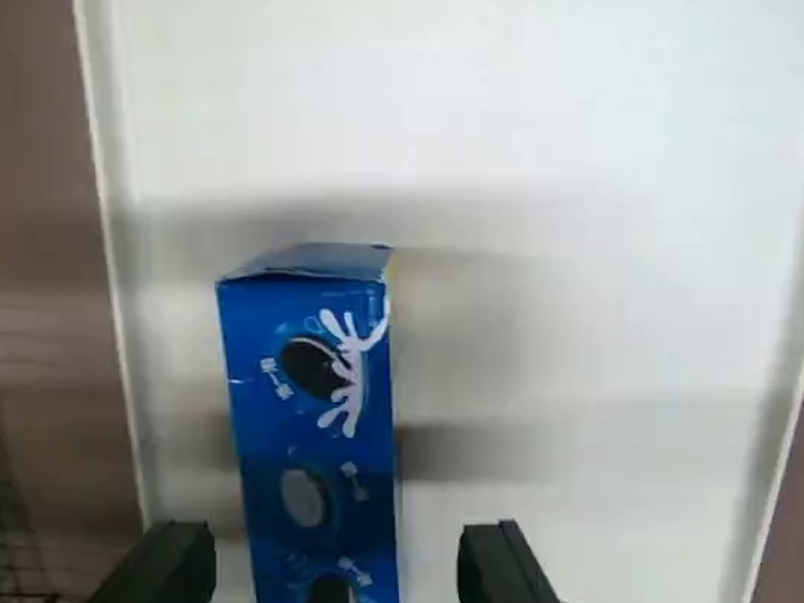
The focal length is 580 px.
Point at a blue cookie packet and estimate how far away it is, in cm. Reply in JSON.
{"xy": [317, 466], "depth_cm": 18.6}
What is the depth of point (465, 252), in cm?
22.0
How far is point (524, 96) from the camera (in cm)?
20.2
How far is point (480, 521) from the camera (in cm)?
25.4
